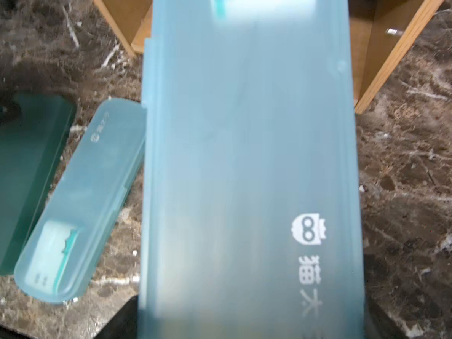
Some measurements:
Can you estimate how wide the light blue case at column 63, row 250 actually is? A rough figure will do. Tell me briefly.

About 8 cm.

